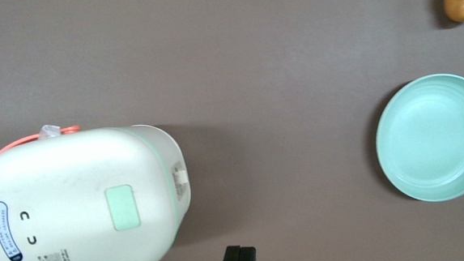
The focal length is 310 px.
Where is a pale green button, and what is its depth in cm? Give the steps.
Location: (125, 216)
Edge pixels: (117, 186), (128, 229)
Span in the image = √((128 − 117)² + (229 − 186)²) = 44 px
Real span ≈ 4.5 cm
Depth = focal length × real span / span in the image = 310 × 4.5 / 44 = 31.7 cm
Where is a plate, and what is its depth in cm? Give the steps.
Location: (438, 134)
Edge pixels: (438, 74), (438, 200)
Span in the image = 200 − 74 = 126 px
Real span ≈ 19.9 cm
Depth = focal length × real span / span in the image = 310 × 19.9 / 126 = 49.0 cm
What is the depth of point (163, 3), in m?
0.456
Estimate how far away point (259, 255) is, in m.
0.513
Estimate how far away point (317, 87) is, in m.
0.483
